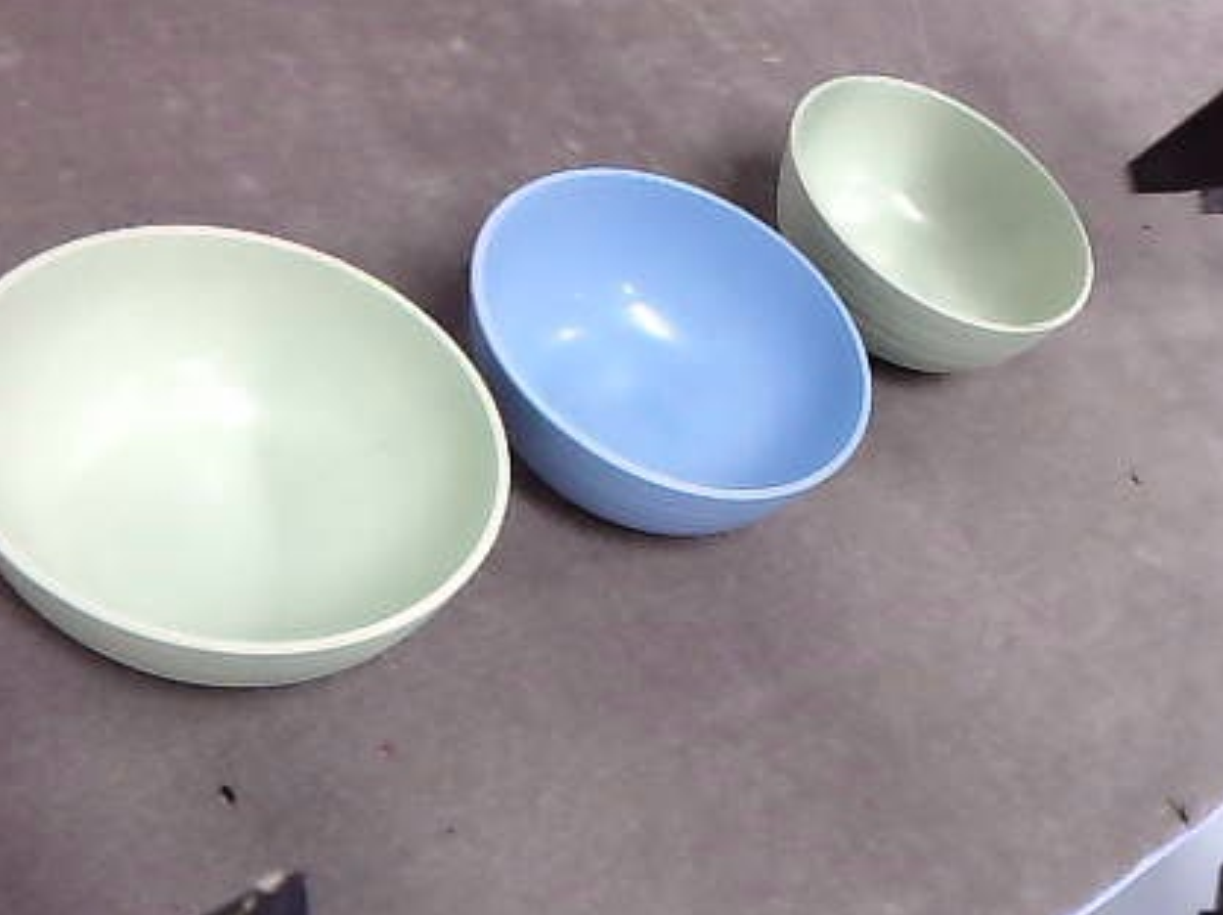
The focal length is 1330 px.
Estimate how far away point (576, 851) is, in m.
0.380
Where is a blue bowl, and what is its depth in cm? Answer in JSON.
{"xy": [676, 368], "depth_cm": 48.3}
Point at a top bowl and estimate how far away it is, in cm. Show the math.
Pixel: (951, 241)
Opposite edges: (830, 84), (1022, 347)
Apparent span = √((1022 - 830)² + (347 - 84)²) = 326 px
True span ≈ 13.8 cm
Depth = focal length · true span / apparent span = 1330 · 13.8 / 326 = 56.3 cm
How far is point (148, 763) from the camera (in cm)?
34.5
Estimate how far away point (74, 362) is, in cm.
36.1
